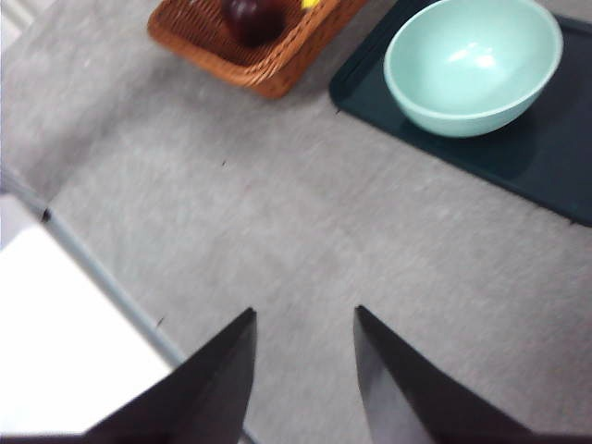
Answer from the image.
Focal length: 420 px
### Pick the farther one: the spot at pixel (431, 383) or the spot at pixel (85, 323).
Of the spot at pixel (431, 383) and the spot at pixel (85, 323), the one farther from the camera is the spot at pixel (85, 323).

### What distance is the spot at pixel (185, 113) from the camera at?
The image puts the spot at pixel (185, 113) at a depth of 463 mm.

### How far is the spot at pixel (104, 362) from me, looking through this camera?
Along the camera's viewing axis, the spot at pixel (104, 362) is 362 mm out.

### In the actual world, the spot at pixel (85, 323) is how far from the spot at pixel (456, 50)?
Between the spot at pixel (85, 323) and the spot at pixel (456, 50), the distance is 410 mm.

### I'd like the distance from the camera to the spot at pixel (456, 50).
The z-distance from the camera to the spot at pixel (456, 50) is 360 mm.

### In this photo, does the spot at pixel (261, 136) lie less than 230 mm from the point the shot was taken from? True or false?
false

### What's the z-distance of the spot at pixel (223, 277) from the camera?
In this image, the depth of the spot at pixel (223, 277) is roughly 360 mm.

